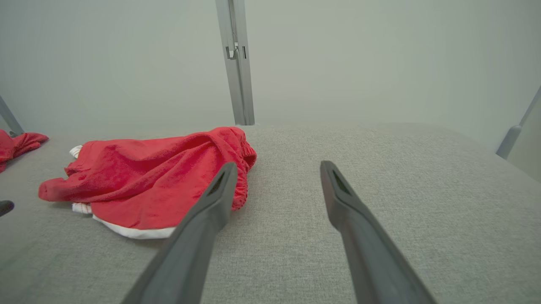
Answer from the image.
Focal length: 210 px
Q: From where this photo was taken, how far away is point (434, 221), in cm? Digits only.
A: 22.0
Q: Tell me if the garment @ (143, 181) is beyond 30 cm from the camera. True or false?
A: false
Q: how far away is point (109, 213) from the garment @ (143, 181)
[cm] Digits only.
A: 4.8
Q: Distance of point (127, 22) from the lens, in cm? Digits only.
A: 62.9
